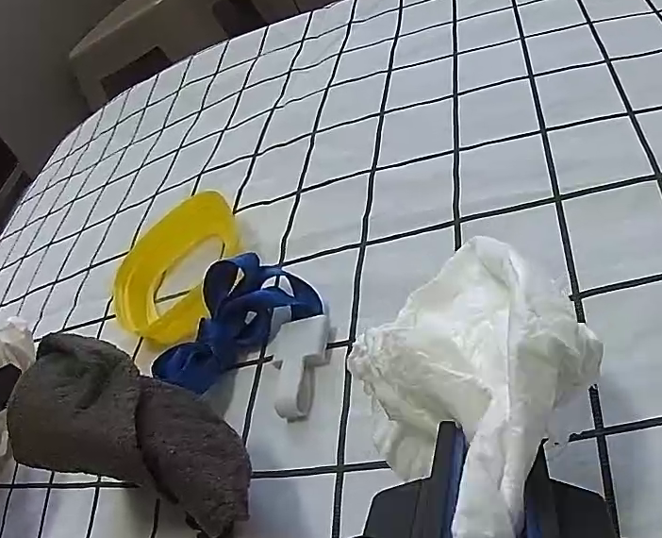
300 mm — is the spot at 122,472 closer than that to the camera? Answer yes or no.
yes
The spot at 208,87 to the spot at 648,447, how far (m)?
0.402
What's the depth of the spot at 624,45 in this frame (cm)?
24.7
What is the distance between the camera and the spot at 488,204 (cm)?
21.3
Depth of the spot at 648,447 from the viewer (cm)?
12.7
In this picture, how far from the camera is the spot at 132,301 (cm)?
26.8
